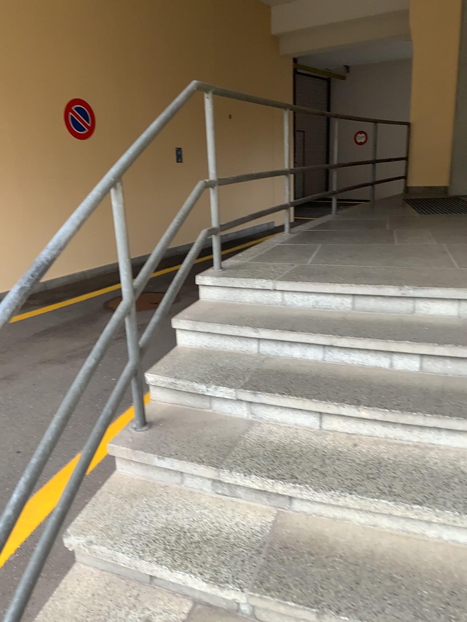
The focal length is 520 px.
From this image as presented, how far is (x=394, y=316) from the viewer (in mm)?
2334

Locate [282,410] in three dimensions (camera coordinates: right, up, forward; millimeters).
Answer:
(196, -421, 2041)

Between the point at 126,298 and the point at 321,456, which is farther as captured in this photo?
the point at 126,298

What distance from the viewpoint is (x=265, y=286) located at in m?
2.57

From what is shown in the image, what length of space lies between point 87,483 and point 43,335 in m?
2.90

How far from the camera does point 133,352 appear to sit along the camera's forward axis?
1956 millimetres

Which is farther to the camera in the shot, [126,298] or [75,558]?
[126,298]

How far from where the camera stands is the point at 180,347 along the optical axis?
241 cm

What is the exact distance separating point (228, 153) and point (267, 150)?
2.20 ft

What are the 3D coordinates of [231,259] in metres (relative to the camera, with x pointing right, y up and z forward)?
(-0.01, 0.25, 2.96)

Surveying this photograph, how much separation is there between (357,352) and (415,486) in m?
0.68

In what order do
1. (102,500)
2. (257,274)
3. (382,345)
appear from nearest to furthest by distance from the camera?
(102,500), (382,345), (257,274)

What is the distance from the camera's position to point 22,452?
2861 millimetres

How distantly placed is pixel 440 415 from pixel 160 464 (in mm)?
1014

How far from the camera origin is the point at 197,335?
244cm

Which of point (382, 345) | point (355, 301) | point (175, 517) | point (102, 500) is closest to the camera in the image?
point (175, 517)

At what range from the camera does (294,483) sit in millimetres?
1723

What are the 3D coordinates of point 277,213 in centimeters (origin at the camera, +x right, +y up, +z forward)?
(32, 66, 375)

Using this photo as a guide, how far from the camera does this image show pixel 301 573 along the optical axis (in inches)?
59.4

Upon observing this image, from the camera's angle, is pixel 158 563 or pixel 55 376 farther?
pixel 55 376

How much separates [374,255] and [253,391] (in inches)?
56.5

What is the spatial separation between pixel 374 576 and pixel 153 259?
4.38 feet

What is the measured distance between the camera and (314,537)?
5.35ft
